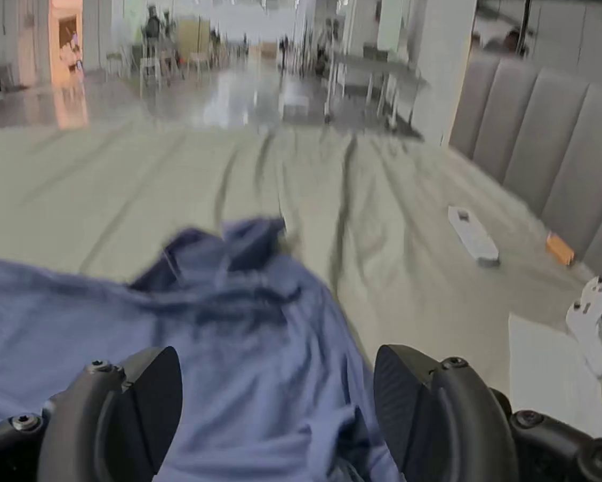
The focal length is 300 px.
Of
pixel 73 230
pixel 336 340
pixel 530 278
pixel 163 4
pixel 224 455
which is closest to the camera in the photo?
pixel 224 455

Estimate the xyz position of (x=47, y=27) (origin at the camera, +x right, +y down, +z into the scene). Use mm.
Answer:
(-5580, -4669, 3906)

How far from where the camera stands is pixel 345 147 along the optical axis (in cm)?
77.7

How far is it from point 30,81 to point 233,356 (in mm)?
8083

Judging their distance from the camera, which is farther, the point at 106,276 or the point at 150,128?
the point at 150,128

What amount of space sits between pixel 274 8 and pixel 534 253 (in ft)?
23.434

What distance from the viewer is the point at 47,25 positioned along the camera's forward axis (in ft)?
12.704

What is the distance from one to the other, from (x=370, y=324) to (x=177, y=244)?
0.244 metres

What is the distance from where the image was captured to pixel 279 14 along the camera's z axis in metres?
5.419

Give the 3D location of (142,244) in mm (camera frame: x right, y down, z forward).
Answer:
(-210, 7, 366)

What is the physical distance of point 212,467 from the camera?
18.0 centimetres

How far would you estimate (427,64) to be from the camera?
266.2cm

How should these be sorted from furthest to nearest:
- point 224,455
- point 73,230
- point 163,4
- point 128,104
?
point 163,4, point 128,104, point 73,230, point 224,455

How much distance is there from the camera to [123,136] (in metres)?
0.693

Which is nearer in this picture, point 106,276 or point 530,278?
point 106,276

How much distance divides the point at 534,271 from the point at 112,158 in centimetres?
86.7

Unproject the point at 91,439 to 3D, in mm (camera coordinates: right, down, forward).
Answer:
(-46, 46, 48)

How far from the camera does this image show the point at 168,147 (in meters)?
0.653

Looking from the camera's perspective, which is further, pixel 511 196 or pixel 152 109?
pixel 152 109

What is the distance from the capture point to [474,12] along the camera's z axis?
1.677m

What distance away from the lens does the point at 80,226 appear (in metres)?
0.370

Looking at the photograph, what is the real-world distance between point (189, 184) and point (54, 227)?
0.813 ft

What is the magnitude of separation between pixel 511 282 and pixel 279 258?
1.159 ft
